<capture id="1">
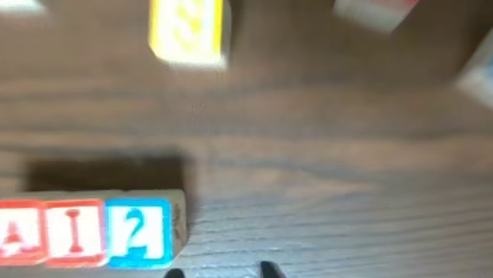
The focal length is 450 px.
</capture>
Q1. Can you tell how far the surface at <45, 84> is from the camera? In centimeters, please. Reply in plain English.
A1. Depth: 22.7 cm.

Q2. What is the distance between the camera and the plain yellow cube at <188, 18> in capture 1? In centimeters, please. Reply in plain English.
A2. I'd estimate 18.9 cm.

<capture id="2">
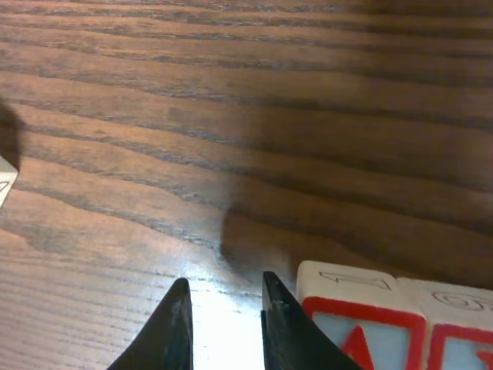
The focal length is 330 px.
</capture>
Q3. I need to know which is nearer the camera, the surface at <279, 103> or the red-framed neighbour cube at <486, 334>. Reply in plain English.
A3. The nearer one is the red-framed neighbour cube at <486, 334>.

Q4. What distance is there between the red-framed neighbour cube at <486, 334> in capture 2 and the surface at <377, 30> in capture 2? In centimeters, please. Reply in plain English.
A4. I'd say 8.8 cm.

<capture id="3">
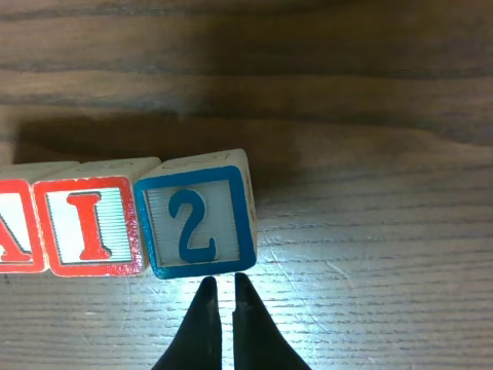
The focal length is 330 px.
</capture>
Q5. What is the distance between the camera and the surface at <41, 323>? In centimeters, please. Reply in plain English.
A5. I'd say 13.4 cm.

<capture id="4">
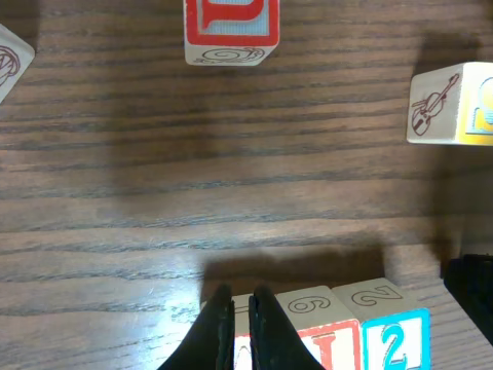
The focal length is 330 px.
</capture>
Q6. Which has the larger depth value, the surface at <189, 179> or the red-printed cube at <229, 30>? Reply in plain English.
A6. It's the surface at <189, 179>.

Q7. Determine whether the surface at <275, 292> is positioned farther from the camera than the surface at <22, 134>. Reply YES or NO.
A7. YES

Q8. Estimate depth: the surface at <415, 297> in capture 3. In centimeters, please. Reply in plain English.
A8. Approximately 12.5 cm.

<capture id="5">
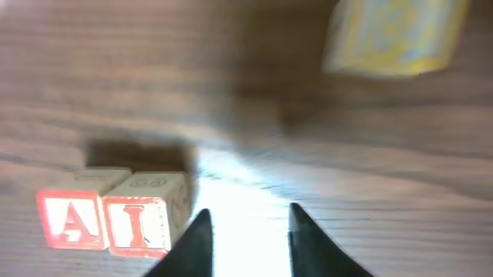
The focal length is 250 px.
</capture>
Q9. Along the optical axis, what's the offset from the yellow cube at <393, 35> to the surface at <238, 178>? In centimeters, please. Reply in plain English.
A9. The gap is 4.9 cm.

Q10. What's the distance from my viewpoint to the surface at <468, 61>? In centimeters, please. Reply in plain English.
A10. Looks like 11.3 cm.

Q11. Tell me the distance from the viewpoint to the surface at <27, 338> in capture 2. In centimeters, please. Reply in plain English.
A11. Around 13.3 cm.

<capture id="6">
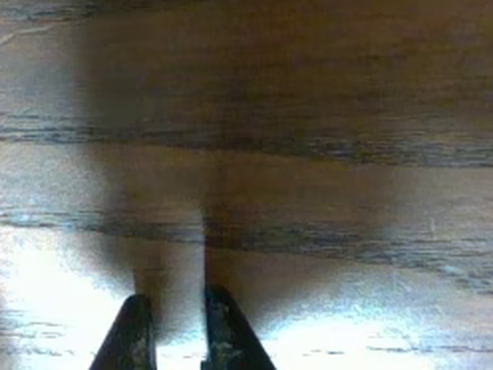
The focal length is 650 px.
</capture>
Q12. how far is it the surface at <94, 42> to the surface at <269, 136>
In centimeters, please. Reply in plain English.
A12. Straight line: 2.6 cm.

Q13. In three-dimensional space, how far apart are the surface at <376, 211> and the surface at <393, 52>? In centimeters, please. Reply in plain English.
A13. About 2.2 cm apart.

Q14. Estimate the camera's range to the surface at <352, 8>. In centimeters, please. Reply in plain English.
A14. 8.0 cm, roughly.

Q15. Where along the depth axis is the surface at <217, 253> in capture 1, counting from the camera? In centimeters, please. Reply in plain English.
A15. It's 21.9 cm away.

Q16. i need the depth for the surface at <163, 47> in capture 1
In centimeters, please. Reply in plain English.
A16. The depth is 19.0 cm.

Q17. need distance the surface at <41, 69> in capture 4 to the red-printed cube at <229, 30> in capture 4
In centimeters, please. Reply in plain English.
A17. ~7.4 cm

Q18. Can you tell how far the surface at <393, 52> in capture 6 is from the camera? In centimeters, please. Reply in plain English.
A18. Approximately 8.2 cm.

